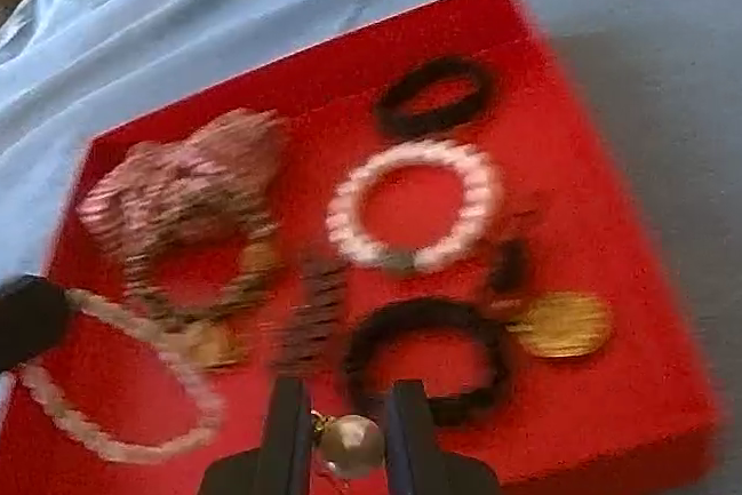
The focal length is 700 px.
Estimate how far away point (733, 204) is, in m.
0.219
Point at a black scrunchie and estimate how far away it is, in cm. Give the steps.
Location: (392, 111)
Edge pixels: (377, 122), (490, 73)
Size in pixels = √((490 - 377)² + (122 - 73)²) = 123 px
Actual size ≈ 5.7 cm
Distance = focal length · actual size / size in pixels = 700 · 5.7 / 123 = 32.4 cm
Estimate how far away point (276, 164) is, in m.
0.327
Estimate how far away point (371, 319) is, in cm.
23.9
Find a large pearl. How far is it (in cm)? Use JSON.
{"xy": [348, 440], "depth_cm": 12.0}
